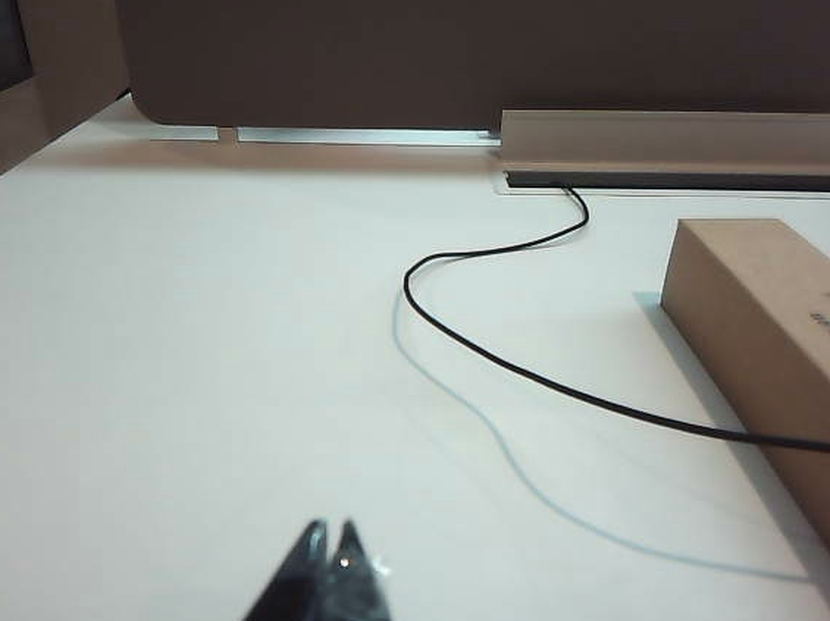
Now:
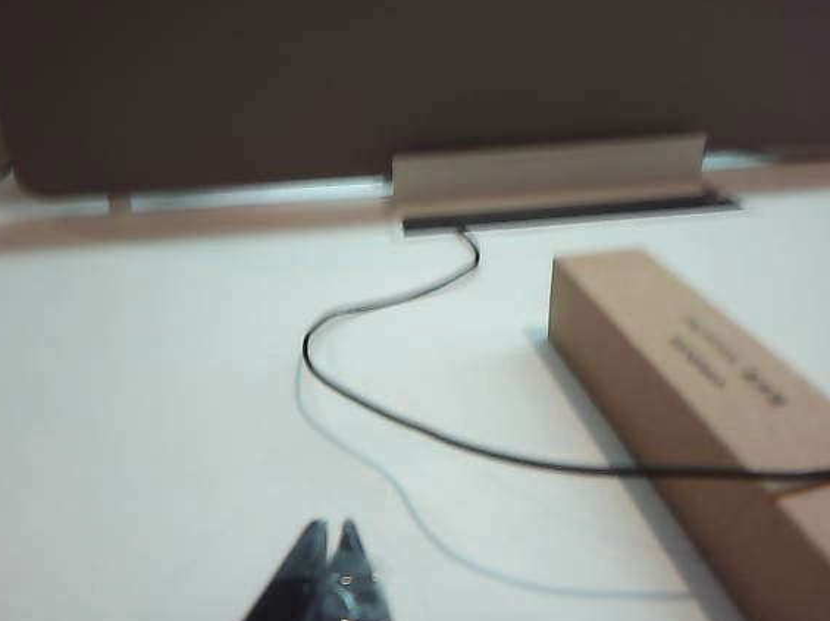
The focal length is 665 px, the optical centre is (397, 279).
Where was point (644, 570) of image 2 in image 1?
[756, 547]
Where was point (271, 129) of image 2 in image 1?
[383, 68]
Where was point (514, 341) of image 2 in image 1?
[624, 304]
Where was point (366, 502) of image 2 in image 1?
[461, 440]
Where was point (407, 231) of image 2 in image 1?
[512, 185]
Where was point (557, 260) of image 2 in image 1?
[682, 222]
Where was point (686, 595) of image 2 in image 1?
[806, 580]
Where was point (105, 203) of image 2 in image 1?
[213, 129]
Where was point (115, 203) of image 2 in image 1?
[222, 129]
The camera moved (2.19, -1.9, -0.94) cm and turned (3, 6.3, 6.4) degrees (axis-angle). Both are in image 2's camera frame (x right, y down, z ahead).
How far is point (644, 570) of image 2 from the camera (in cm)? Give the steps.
In image 1: (756, 547)
Lens distortion: small
Corrected for the turn = (756, 547) rotated by (-3, -6.3, -6.4) degrees = (701, 536)
Shift in x = 701 - 644 = 57 px
Pixels from centre = 701 - 397 = 304 px
Depth = (focal length × move right - pixels from centre × move ahead) / shift = (665 × 2.19 - 304 × (-0.94)) / 57 = (1456.35 - (-285.76)) / 57 = 1742.11 / 57 = 30.6 cm
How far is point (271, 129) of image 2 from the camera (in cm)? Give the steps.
In image 1: (383, 68)
Lens distortion: small
Corrected for the turn = (383, 68) rotated by (-3, -6.3, -6.4) degrees = (289, 111)
Shift in x = 289 - 271 = 18 px
Pixels from centre = 289 - 397 = -108 px
Depth = (focal length × move right - pixels from centre × move ahead) / shift = (665 × 2.19 - (-108) × (-0.94)) / 18 = (1456.35 - 101.52) / 18 = 1354.83 / 18 = 75.3 cm
